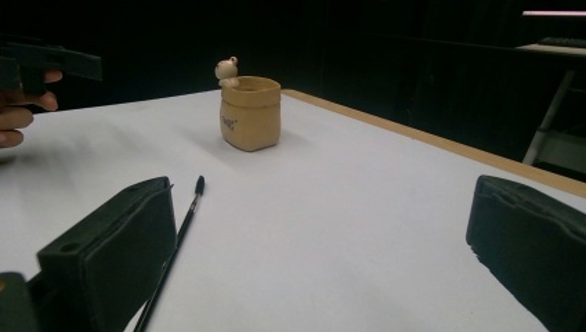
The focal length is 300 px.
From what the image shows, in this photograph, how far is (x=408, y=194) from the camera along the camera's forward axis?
1.013 feet

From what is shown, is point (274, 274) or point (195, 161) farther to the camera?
point (195, 161)

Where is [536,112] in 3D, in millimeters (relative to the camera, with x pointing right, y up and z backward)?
(1376, 298, -1677)

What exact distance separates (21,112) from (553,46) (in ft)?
5.07

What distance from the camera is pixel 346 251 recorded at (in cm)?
23.2

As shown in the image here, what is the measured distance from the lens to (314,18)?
1282mm

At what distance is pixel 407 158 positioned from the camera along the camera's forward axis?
385 mm

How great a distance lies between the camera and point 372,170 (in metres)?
0.35

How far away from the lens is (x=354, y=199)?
0.970ft

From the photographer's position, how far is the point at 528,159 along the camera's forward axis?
1.40 meters

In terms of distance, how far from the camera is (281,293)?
0.19m

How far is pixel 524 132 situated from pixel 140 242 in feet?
7.16

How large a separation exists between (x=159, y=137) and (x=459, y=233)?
1.202 ft

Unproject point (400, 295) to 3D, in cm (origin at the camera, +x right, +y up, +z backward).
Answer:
(7.1, -8.5, -19.7)

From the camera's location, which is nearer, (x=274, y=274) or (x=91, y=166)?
(x=274, y=274)

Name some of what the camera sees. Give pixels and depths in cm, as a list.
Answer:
- wand (191, 213): 25.7 cm
- pot (250, 112): 35.5 cm

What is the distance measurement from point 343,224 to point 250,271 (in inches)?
3.62

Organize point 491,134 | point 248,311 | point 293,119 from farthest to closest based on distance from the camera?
1. point 491,134
2. point 293,119
3. point 248,311
